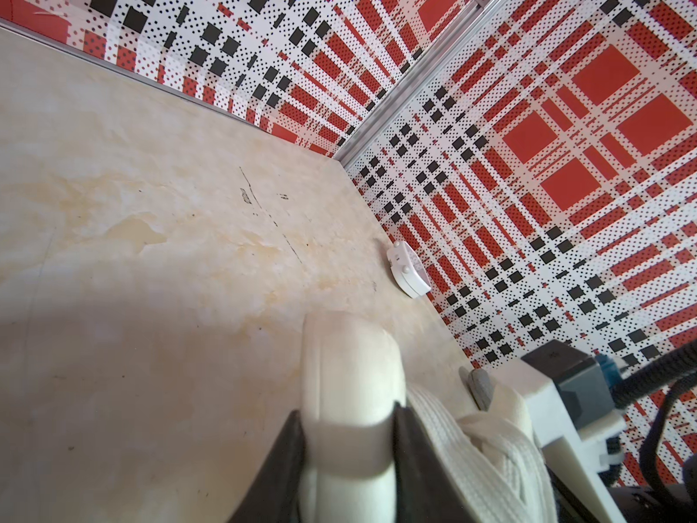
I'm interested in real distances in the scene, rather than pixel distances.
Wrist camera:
the spot at pixel <173, 68> ↔ the spot at pixel <73, 23> distance	0.104 m
distance from camera to the spot at pixel <173, 68>	0.396 m
the spot at pixel <586, 123> z distance from camera	0.533 m
